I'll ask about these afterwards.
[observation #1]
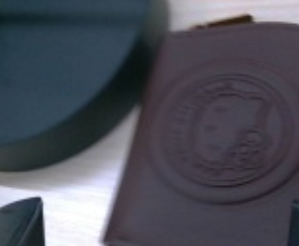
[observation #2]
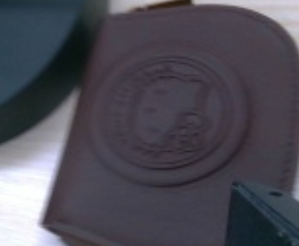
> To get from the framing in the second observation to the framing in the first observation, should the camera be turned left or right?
left
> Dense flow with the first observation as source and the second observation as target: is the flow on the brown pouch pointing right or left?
left
